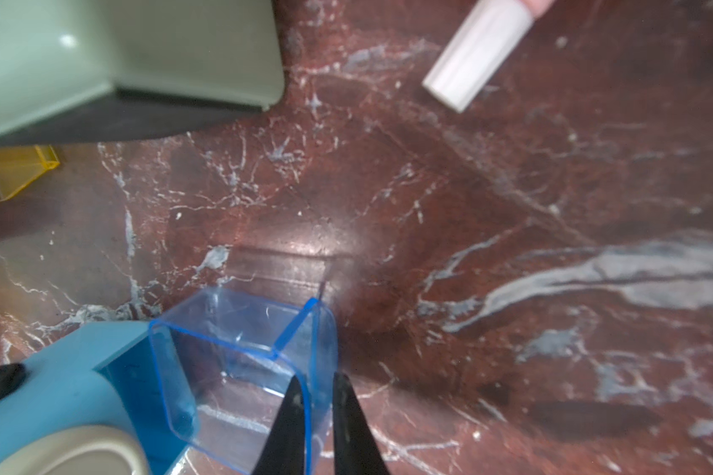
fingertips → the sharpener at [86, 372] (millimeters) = 80
